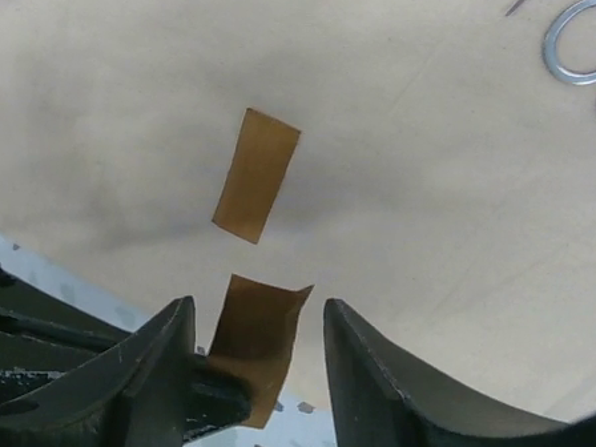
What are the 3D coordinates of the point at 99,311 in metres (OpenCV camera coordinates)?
(-0.115, 0.051, 0.294)

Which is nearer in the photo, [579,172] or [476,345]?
[579,172]

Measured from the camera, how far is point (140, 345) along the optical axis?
0.336ft

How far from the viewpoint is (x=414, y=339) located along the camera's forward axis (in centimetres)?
24.3

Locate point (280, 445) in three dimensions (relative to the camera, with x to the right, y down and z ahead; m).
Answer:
(-0.010, 0.128, 0.296)

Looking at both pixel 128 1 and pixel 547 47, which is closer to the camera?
pixel 547 47

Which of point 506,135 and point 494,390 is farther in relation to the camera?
point 494,390

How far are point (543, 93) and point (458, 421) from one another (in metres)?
0.160

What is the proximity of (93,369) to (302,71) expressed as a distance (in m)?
0.154

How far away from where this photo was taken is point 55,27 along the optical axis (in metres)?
0.232

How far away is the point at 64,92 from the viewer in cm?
24.3

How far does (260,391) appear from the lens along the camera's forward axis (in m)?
0.151

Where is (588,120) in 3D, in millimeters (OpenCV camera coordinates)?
(102, -36, 192)

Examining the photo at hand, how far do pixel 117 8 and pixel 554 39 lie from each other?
0.558 feet

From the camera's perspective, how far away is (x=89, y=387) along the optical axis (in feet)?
0.265

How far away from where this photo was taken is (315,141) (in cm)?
22.1

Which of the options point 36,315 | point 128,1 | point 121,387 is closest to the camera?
point 121,387

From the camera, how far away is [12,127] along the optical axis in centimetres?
25.8

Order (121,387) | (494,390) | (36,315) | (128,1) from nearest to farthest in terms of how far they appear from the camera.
(121,387) < (36,315) < (128,1) < (494,390)

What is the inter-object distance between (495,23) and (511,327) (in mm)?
123

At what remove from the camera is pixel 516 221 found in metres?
0.212

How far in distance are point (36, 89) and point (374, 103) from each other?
16.1 cm

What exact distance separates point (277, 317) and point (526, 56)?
128 millimetres
